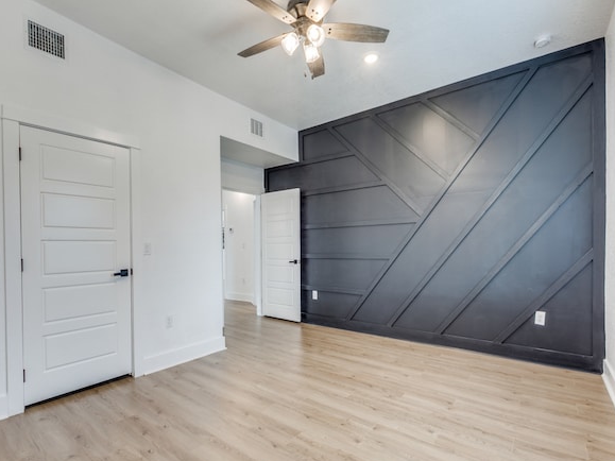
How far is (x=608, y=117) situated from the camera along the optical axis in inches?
105

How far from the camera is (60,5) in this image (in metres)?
2.44

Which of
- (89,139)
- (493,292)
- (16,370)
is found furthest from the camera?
(493,292)

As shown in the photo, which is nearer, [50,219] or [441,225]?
[50,219]

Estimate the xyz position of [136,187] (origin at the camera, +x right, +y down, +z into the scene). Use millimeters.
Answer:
(-1603, -402, 2965)

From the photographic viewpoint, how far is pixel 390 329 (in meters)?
3.98

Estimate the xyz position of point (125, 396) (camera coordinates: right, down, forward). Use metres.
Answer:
(-1.45, 1.33, 2.50)

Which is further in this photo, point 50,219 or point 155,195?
point 155,195

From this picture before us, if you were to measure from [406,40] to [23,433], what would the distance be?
4.11m

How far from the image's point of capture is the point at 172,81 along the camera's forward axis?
3.29 meters

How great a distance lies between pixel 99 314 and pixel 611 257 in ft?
14.2

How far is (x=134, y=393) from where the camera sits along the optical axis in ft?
8.38

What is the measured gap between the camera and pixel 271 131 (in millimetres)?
4438

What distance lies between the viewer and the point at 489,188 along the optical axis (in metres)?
3.34

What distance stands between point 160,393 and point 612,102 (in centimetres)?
440

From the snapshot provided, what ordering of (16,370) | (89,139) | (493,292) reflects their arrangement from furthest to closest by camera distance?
(493,292), (89,139), (16,370)

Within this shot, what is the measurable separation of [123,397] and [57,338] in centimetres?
70

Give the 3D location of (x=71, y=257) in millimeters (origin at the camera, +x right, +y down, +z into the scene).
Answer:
(-1915, 222, 2564)

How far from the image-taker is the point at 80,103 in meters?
2.65

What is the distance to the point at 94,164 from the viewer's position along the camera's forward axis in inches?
107

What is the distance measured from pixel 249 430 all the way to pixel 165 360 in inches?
58.5

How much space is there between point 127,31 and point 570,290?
15.1 ft

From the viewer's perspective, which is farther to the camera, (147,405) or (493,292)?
(493,292)
